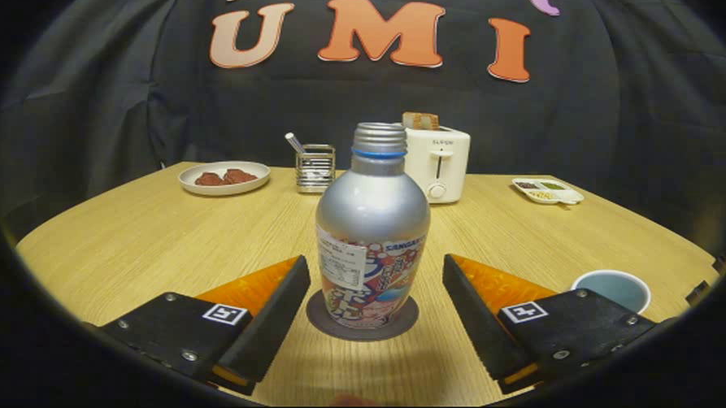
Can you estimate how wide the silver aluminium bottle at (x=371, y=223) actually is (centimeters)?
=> approximately 6 centimeters
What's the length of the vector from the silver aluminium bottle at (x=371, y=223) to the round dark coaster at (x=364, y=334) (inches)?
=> approximately 5 inches
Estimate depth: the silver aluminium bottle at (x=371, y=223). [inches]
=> approximately 5 inches
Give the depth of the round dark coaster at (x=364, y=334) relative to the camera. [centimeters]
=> approximately 17 centimeters
